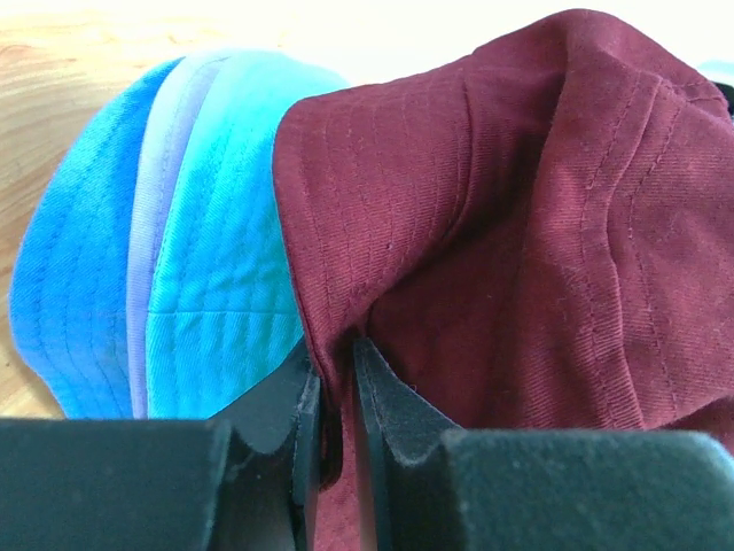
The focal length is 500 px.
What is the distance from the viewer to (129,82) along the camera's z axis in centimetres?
30.8

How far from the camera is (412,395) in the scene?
95mm

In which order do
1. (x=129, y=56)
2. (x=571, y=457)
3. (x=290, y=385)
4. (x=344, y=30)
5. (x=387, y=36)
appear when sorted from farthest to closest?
(x=387, y=36), (x=344, y=30), (x=129, y=56), (x=290, y=385), (x=571, y=457)

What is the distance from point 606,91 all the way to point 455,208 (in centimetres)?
4.5

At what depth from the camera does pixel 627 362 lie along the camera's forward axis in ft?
0.36

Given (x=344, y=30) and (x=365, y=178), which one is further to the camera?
(x=344, y=30)

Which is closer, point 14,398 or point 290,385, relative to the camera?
point 290,385

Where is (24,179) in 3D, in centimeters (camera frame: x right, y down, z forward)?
(-18.0, -5.0, 24.9)

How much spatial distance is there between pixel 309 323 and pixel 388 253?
0.03 metres

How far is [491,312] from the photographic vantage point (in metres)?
0.13

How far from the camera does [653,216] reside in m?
0.12

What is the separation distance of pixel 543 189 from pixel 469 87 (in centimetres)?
3.6

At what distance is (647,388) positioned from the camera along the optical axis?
0.11 metres

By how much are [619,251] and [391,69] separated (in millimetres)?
578

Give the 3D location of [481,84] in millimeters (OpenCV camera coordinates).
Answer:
(31, -51, 135)

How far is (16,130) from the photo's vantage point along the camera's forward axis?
0.813 feet

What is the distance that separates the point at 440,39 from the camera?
2.126 ft
